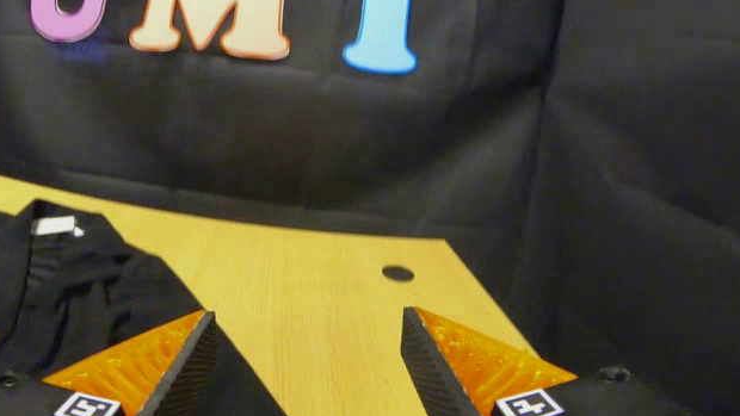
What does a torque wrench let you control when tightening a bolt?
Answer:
The tightening torque
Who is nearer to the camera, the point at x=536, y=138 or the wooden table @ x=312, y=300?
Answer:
wooden table @ x=312, y=300
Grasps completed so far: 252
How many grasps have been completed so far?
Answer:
So far, 252 grasps have been completed.
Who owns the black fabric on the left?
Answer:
I can't tell from the photo who owns it.
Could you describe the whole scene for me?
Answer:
A light wood-coloured surface with a dark round spot stands in front of a black backdrop, and colourful letters are partly visible at the top. Black fabric with a small white patch lies on the left. Two gripper fingers with orange parts and black-and-white markers reach in from the bottom.
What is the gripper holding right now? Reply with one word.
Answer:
Nothing
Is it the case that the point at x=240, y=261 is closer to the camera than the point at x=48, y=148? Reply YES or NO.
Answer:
YES
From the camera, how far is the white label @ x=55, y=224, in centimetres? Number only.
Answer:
48.8
